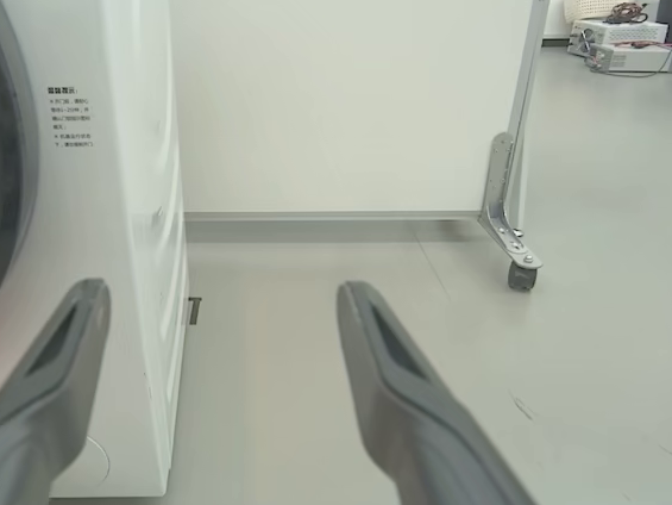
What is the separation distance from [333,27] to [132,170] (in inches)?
23.23

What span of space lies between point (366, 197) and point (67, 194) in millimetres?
727

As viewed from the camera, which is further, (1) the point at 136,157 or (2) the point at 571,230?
(2) the point at 571,230

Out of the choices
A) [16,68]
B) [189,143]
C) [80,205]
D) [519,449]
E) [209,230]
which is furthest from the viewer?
[209,230]

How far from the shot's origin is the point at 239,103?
94.5 centimetres

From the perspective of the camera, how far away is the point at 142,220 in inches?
17.84

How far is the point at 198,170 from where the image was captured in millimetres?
999

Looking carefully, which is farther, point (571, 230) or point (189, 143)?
point (571, 230)

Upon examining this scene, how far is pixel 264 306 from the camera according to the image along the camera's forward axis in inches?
36.10

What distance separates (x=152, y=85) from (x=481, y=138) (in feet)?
2.167

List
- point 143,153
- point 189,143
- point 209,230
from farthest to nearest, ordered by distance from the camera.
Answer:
point 209,230, point 189,143, point 143,153

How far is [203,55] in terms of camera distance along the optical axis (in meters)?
0.893

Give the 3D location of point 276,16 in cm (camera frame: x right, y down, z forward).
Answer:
(-8.9, -35.7, 88.2)

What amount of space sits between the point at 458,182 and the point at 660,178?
25.74 inches

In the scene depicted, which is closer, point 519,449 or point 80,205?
point 80,205

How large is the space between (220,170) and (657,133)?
4.340ft

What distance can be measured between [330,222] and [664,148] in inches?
38.47

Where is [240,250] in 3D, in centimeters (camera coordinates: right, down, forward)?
(-17.3, -0.2, 106.7)

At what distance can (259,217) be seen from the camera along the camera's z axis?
1.059 metres

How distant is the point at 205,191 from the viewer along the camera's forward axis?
3.342 ft

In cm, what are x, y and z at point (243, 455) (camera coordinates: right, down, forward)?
(-10.3, 22.7, 65.1)

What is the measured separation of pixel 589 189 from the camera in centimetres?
141.3

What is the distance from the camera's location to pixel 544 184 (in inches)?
56.38
